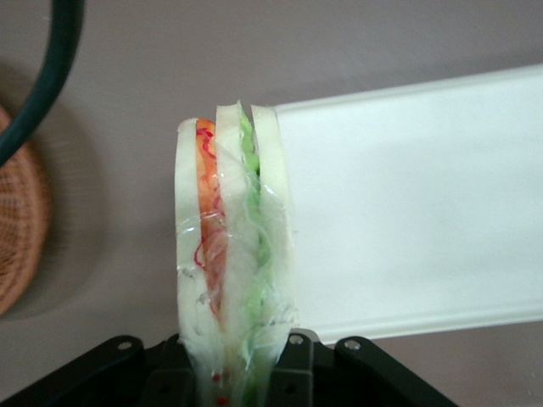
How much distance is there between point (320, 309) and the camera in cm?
37.2

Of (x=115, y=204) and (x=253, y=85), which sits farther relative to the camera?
(x=115, y=204)

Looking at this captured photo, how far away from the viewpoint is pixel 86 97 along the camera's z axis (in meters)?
0.339

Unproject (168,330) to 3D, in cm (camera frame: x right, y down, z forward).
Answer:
(-12.5, 14.5, 38.8)

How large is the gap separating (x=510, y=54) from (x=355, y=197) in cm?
20.2

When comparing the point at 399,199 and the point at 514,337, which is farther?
the point at 514,337

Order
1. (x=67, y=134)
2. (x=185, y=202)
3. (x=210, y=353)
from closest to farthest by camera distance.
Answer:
(x=210, y=353)
(x=185, y=202)
(x=67, y=134)

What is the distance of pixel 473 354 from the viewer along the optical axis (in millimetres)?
383

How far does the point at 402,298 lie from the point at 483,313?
9.4cm

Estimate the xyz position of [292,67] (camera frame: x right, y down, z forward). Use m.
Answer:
(0.018, -0.141, 0.328)

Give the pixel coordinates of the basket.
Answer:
(17,229)

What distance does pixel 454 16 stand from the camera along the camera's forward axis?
31.5 centimetres

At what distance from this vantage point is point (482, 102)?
32.9 centimetres

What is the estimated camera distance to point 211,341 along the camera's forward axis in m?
0.111

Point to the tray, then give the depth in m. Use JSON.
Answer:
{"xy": [424, 203], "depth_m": 0.349}

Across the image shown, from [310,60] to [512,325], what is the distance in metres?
0.370

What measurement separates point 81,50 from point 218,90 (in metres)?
0.144

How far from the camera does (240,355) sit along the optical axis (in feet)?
0.353

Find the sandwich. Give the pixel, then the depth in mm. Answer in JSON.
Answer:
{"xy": [233, 246], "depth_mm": 124}

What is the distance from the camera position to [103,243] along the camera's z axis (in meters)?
0.367
